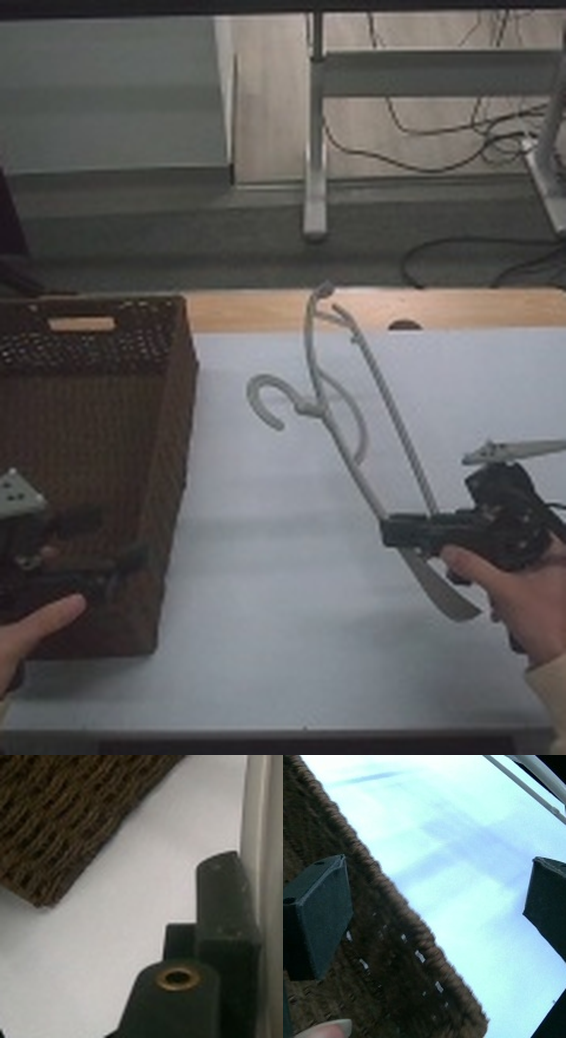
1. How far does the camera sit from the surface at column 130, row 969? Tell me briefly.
282 mm.
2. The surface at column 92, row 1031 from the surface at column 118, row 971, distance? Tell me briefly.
Just about 33 mm.
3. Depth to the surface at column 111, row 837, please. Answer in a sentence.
Its depth is about 341 mm.
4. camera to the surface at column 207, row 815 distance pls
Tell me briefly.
298 mm or so.
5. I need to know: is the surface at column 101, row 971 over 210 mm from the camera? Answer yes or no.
Yes
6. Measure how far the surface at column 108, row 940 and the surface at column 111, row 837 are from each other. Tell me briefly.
Looks like 75 mm.
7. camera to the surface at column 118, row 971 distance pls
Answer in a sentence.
That's 286 mm.
